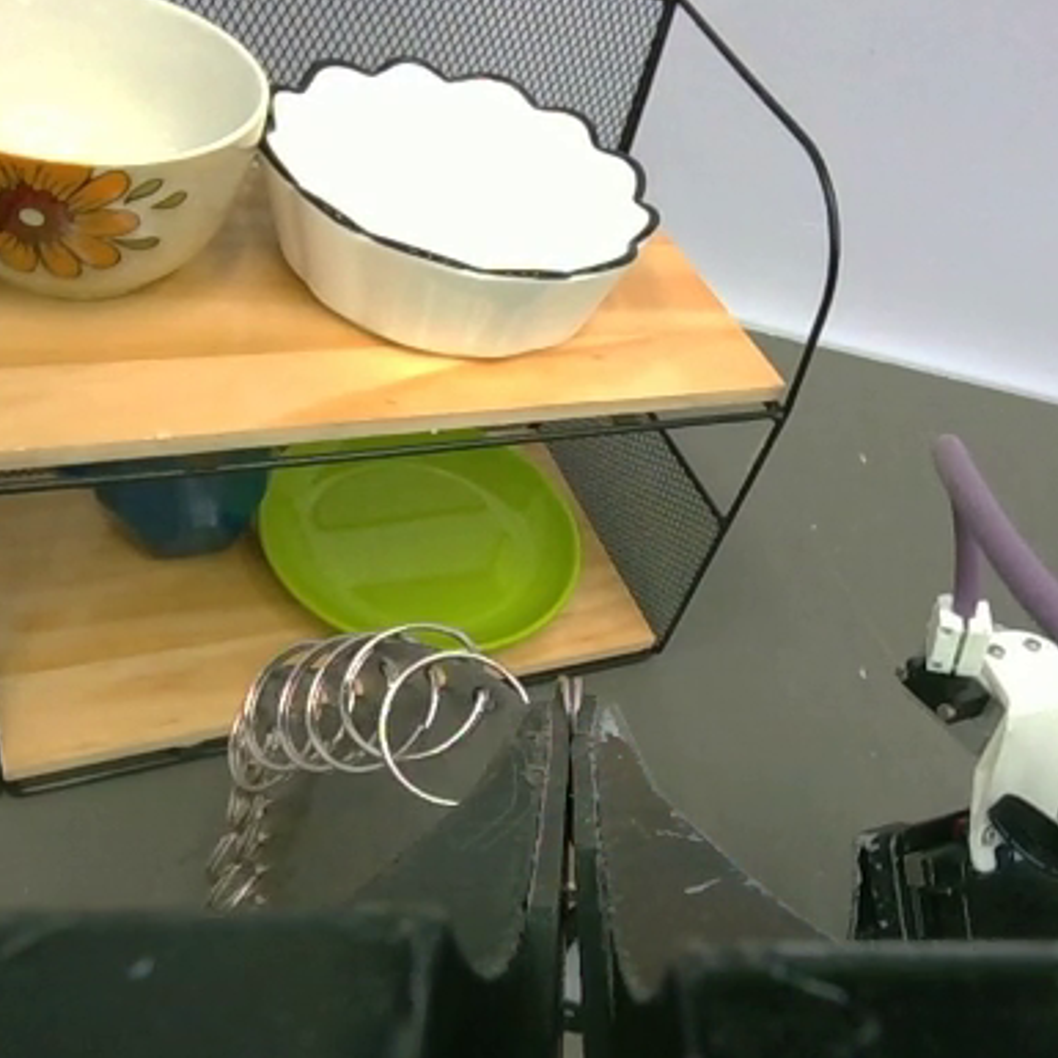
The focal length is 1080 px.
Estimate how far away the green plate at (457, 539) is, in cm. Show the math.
Actual span ≈ 14.5 cm
Opposite edges: (274, 567), (578, 541)
Apparent span = √((578 − 274)² + (567 − 541)²) = 305 px
Distance from the camera = focal length × actual span ÷ apparent span = 1080 × 14.5 ÷ 305 = 51.3 cm
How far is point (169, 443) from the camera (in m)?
0.312
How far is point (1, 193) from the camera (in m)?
0.282
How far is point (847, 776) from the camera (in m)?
0.517
